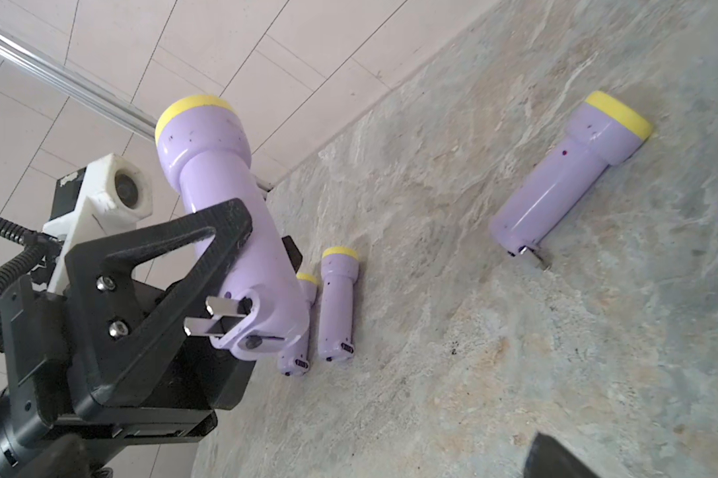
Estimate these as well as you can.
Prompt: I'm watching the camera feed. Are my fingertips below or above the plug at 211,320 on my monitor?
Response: The fingertips appear below the plug at 211,320 in the photo.

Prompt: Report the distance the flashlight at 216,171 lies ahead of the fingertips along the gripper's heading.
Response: 5.7 inches ahead.

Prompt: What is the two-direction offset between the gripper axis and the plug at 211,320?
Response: Shift 1.5 inches to the left and 1.4 inches down.

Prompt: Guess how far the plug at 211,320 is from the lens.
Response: It's about 7.2 inches away.

